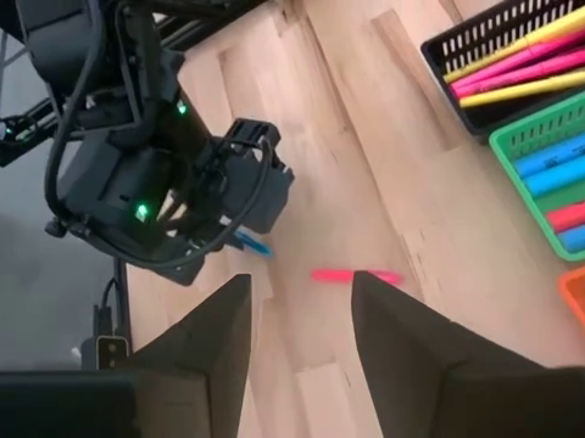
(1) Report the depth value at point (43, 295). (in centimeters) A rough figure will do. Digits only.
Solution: 172
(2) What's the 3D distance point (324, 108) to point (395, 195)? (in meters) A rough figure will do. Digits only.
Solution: 0.14
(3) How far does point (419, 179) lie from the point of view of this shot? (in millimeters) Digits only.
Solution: 393
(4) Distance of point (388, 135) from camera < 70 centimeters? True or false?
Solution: True.
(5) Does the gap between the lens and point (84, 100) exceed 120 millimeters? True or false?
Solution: True.
